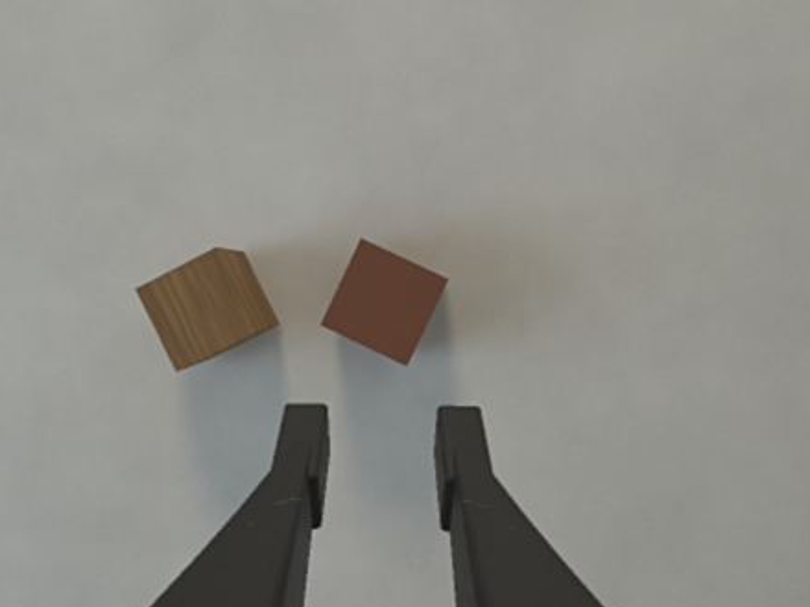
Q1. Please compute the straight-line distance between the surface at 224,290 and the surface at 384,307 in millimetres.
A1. 56 millimeters

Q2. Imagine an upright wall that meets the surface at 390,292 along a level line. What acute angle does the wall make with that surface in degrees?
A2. 90°

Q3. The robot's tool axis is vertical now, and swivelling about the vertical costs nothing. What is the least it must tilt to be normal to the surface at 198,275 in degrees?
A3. 0°

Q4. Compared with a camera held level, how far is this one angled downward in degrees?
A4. 87°

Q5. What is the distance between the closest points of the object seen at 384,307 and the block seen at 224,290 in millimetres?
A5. 22 millimeters

